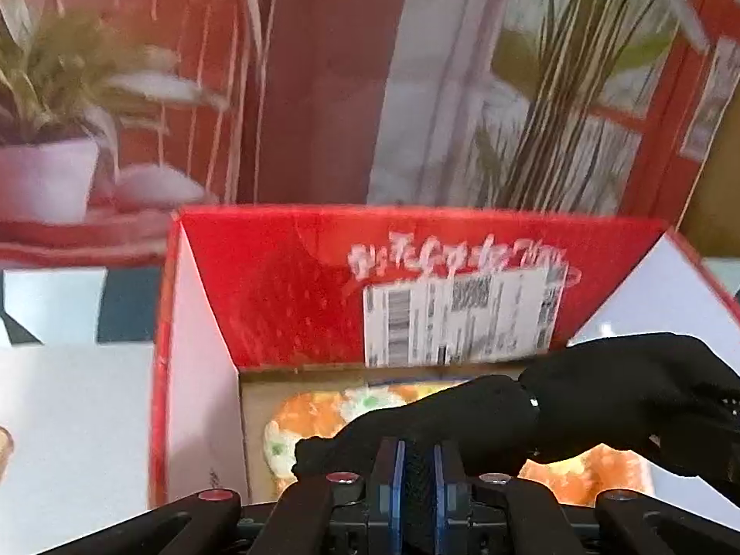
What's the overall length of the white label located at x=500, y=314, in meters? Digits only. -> 0.122
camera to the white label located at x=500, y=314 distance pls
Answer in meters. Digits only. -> 0.351
